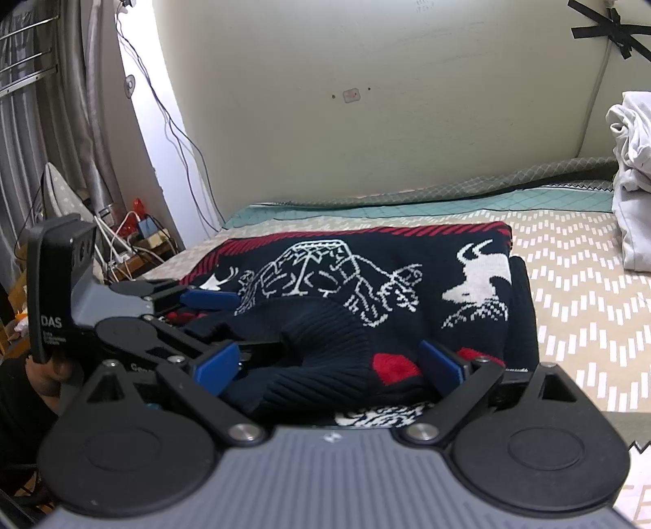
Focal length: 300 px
Q: Nearer to camera: the power strip at 126,255, or point 302,116?
A: Point 302,116
Q: Compute the depth of point 574,298 in camera coordinates.
A: 16.7 cm
Q: distance camera point 449,420
A: 6.2 cm
Q: Report the depth value at point 432,425.
A: 6.0 cm
Q: Point 195,503 — depth?
A: 3.6 cm
Q: Could you work out the distance between the power strip at 126,255 and point 432,425?
A: 98.7 cm
Q: How far does point 304,222 lie from the point of view of this shot?
A: 52.8 cm
